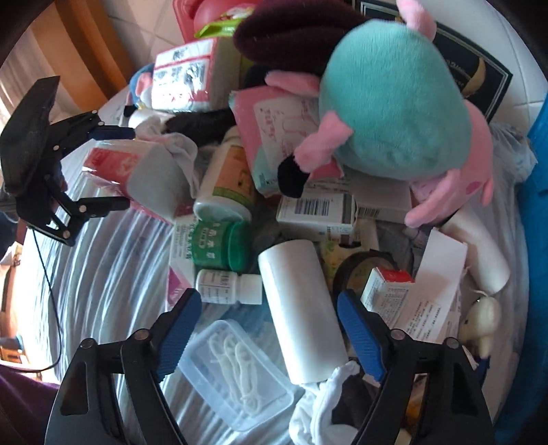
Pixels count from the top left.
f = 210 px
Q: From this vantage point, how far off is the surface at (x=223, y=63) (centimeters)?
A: Roughly 15.8 centimeters
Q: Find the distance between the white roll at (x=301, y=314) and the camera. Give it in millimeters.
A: Roughly 123 millimeters
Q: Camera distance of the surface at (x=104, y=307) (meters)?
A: Roughly 0.174 meters
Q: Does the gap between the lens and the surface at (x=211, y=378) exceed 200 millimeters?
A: No
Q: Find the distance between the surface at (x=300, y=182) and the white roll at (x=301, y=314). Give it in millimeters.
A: Roughly 82 millimeters
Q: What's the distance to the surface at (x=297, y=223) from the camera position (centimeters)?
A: Roughly 15.8 centimeters
